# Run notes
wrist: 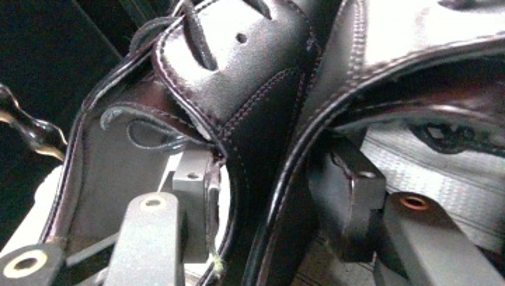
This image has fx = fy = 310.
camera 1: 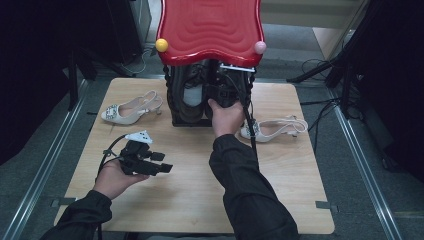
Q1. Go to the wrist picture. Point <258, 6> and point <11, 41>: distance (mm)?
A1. Around 1109 mm.

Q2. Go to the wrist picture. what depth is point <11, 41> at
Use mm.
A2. Around 910 mm.

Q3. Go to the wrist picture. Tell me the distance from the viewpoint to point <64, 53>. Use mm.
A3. Around 1065 mm.

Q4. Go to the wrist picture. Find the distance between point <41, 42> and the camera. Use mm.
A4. Around 988 mm.

